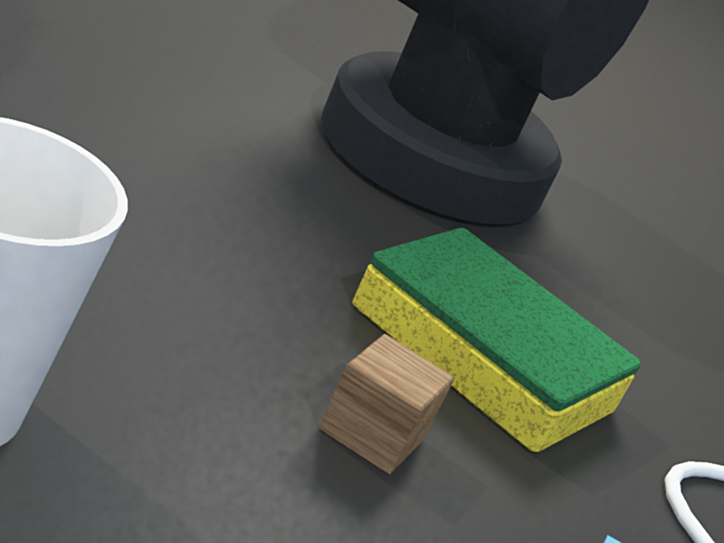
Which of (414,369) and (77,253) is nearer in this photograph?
(77,253)

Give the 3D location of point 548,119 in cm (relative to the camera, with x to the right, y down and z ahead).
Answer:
(12.1, -9.8, 93.6)

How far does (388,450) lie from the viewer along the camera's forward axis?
21.77 inches

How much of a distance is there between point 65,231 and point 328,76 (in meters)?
0.393

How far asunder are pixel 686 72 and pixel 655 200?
0.276 m

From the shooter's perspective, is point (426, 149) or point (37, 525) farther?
point (426, 149)

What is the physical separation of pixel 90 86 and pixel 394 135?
0.514 ft

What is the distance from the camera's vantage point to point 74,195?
48.7cm

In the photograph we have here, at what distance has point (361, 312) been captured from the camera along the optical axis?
64.9cm

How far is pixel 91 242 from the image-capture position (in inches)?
17.35

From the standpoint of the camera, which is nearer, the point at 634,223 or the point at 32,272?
the point at 32,272

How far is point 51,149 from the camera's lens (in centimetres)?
48.6

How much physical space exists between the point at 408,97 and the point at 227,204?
13.4cm

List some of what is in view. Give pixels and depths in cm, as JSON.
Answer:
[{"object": "cube", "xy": [385, 403], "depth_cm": 54.7}]

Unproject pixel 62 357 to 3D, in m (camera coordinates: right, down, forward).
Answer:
(-0.112, 0.032, 0.544)

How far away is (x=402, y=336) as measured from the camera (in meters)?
0.635

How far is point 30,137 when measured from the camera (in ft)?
1.589

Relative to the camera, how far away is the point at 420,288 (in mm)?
626
